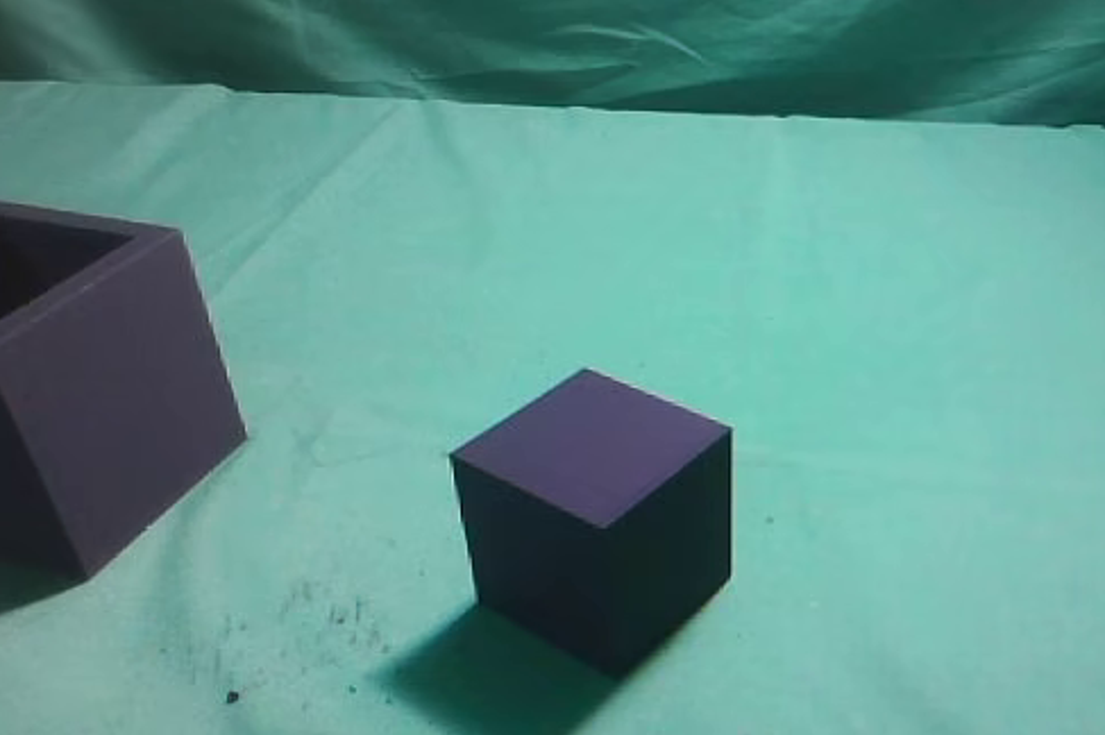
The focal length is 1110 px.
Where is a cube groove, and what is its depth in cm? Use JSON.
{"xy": [78, 379], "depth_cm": 31.0}
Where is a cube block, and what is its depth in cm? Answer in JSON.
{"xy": [591, 516], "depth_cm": 27.0}
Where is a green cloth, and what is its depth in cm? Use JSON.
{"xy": [1065, 448], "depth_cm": 37.8}
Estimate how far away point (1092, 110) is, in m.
0.652
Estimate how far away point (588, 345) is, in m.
0.434
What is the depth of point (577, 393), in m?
0.313
